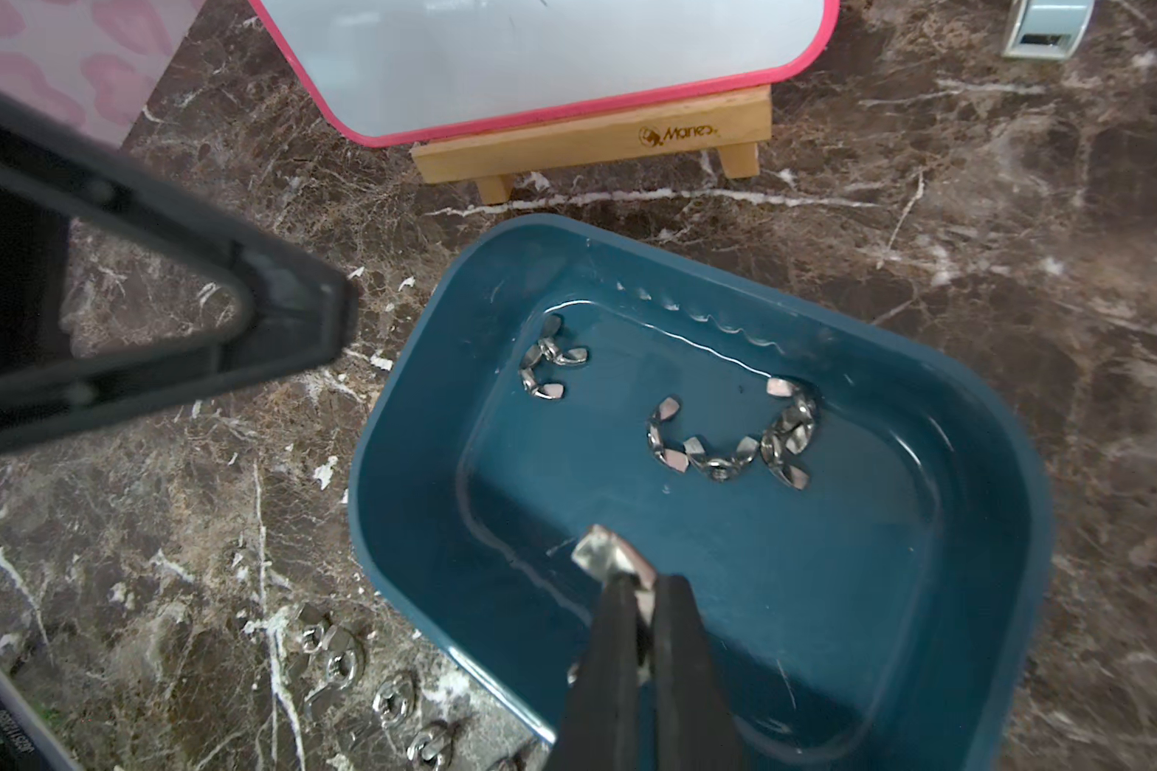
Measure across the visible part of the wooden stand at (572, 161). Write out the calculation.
Real span ≈ 17.4 cm
Opposite edges: (449, 182), (771, 129)
Span in the image = √((771 - 449)² + (182 - 129)²) = 326 px
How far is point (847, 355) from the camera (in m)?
0.195
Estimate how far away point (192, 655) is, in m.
0.297
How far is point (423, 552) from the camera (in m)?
0.226
